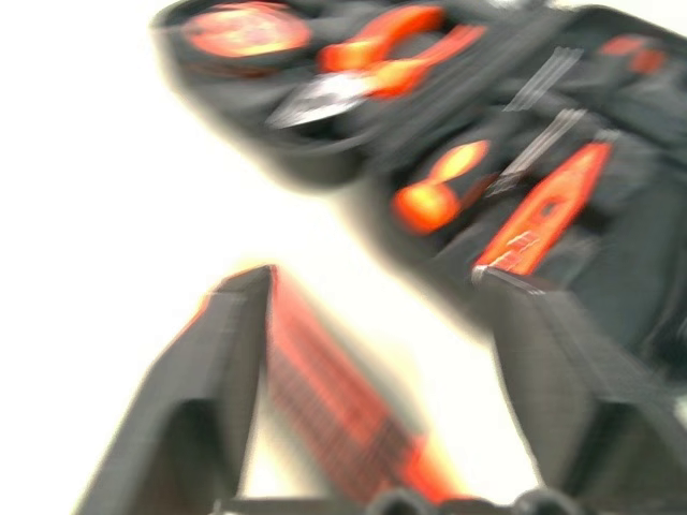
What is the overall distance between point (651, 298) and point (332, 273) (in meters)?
0.128

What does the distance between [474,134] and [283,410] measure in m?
0.139

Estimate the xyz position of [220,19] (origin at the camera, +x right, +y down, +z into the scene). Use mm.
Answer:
(-62, -121, 213)

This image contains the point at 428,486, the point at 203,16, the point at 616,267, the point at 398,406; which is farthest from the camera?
the point at 203,16

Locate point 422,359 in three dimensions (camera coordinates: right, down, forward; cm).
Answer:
(2.7, 3.5, 14.8)

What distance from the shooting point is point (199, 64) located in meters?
0.192

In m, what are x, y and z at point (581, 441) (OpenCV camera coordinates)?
(0.036, 0.028, 0.064)

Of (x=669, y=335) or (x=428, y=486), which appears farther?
(x=669, y=335)

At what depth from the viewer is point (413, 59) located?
0.709 ft

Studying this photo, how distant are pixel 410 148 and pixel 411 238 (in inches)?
1.78

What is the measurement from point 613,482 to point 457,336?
92 millimetres

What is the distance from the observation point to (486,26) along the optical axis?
243mm

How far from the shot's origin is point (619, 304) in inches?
6.58

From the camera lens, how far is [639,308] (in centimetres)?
16.6

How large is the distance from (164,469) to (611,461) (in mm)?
66

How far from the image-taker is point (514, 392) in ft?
0.277

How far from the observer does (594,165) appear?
18.6 cm

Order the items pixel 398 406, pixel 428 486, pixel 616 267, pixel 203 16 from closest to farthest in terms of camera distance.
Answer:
pixel 428 486 → pixel 398 406 → pixel 616 267 → pixel 203 16

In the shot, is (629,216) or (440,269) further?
(629,216)

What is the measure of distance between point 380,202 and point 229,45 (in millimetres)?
111

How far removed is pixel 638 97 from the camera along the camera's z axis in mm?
221

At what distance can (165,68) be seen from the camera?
0.741ft

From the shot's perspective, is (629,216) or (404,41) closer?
(629,216)
